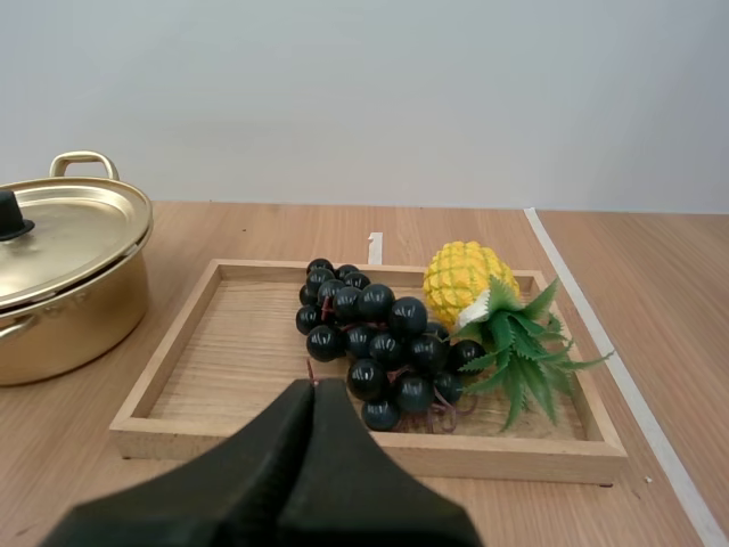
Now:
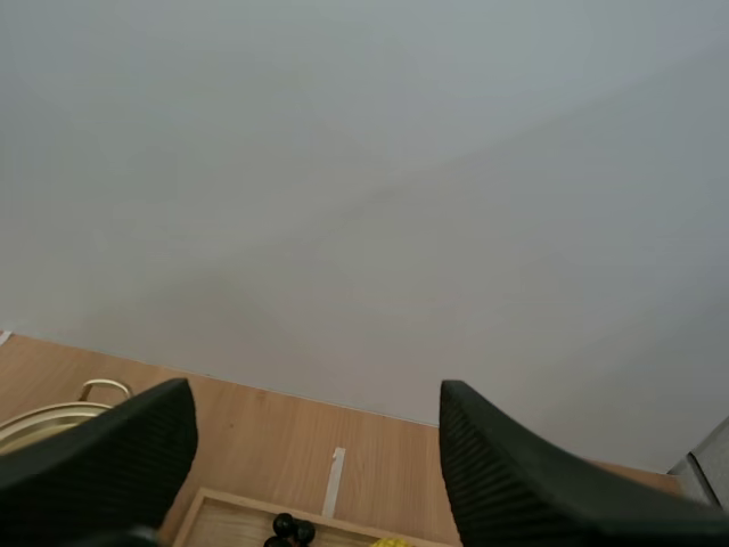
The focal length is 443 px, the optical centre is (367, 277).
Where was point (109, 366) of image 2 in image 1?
hidden
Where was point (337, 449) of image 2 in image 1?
[373, 233]
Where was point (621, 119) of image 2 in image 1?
out of view
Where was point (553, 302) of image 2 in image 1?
out of view
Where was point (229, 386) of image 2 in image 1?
[237, 206]
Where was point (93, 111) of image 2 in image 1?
out of view
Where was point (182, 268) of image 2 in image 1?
[153, 29]
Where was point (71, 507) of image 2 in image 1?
on the gripper
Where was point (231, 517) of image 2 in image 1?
[256, 286]
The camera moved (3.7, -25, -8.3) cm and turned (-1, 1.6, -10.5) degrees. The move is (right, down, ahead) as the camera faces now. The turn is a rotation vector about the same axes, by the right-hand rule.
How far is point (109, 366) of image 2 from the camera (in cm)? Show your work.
Same point in image 1: hidden, so can't triangulate
Depth ≈ 54.9 cm
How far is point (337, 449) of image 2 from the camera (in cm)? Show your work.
Same point in image 1: (373, 233)
Lens distortion: small
Without the rotation = (373, 233) rotated by (1, -1.6, 10.5) degrees = (369, 226)
Parallax in y = 226 - 449 = -223 px
Pixels from centre = 226 - 277 = -51 px
Depth = (focal length · move down - pixels from centre · move ahead) / parallax = (443 · (-25) - (-51) · (-8.3)) / (-223) = (-11075 - 423.3) / (-223) = -11498.3 / (-223) = 51.6 cm
